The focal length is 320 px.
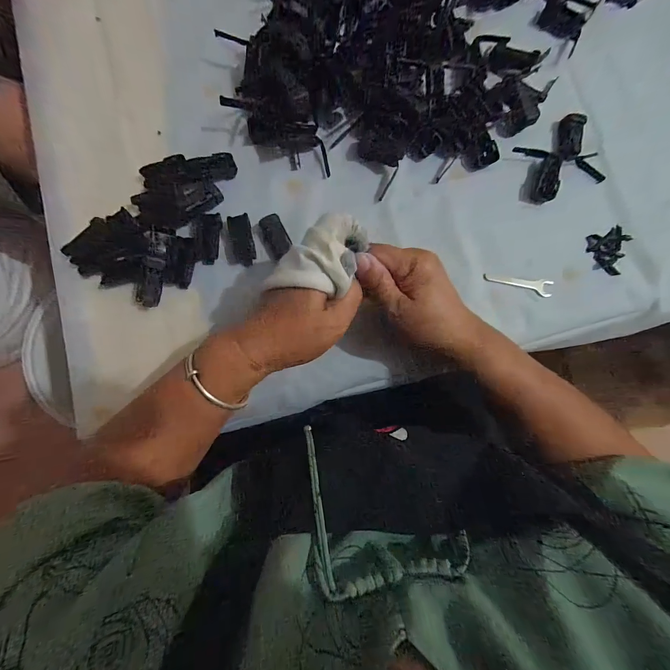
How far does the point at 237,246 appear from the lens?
31.3 cm

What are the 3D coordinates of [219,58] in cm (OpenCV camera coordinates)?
(-12.6, -30.0, 35.2)

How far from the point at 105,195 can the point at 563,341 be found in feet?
1.57

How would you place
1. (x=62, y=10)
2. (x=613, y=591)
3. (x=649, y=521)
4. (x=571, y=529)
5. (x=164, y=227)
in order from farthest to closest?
(x=62, y=10)
(x=164, y=227)
(x=649, y=521)
(x=571, y=529)
(x=613, y=591)

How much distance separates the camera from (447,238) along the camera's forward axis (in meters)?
0.33

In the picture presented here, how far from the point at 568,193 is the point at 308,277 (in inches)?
11.78

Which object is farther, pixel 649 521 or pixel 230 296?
pixel 230 296

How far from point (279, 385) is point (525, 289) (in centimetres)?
26.0

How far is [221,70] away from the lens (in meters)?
0.35

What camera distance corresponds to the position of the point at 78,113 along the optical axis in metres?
0.33

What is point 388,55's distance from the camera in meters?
0.33

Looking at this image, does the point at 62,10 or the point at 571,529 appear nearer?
the point at 571,529

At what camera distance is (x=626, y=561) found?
183 mm

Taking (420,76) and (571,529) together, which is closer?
(571,529)

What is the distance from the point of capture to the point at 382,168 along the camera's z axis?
13.16 inches

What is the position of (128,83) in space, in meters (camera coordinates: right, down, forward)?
(-0.218, -0.264, 0.338)

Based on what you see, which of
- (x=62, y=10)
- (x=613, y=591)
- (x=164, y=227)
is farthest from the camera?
(x=62, y=10)

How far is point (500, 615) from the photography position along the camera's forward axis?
14.8 centimetres

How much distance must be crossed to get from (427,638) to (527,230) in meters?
0.35

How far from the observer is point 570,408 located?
25.7 centimetres

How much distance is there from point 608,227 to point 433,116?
8.12 inches

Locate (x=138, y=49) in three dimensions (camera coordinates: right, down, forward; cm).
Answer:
(-21.0, -30.4, 34.5)

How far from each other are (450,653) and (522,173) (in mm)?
394
